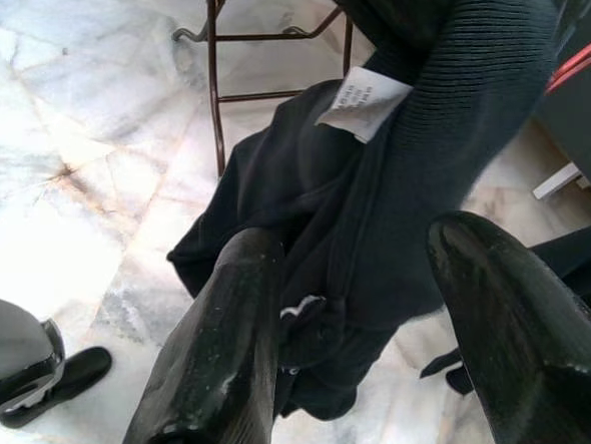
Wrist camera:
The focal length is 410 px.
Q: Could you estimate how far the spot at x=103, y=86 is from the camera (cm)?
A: 114.6 centimeters
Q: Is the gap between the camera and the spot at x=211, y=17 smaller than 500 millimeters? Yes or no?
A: no
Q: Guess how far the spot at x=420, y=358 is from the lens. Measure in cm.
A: 96.6 centimeters
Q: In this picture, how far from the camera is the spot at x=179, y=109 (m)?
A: 1.170 meters
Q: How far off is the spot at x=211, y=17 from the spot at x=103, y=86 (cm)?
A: 40.1 centimeters
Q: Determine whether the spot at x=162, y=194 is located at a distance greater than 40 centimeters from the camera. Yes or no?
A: yes
